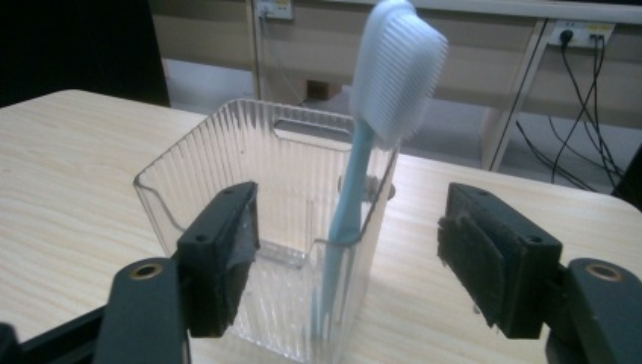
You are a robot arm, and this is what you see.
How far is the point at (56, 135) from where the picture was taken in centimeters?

~40.6 centimeters

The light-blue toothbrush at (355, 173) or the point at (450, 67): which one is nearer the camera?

the light-blue toothbrush at (355, 173)

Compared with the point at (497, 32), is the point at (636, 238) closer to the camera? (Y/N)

Y

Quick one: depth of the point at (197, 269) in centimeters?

~6.9 centimeters

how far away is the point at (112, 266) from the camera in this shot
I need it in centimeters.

~24.2 centimeters

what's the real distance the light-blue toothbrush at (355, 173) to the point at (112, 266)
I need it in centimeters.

~22.2 centimeters

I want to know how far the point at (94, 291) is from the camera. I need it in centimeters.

~22.3 centimeters

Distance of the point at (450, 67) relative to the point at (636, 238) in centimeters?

~114.0 centimeters

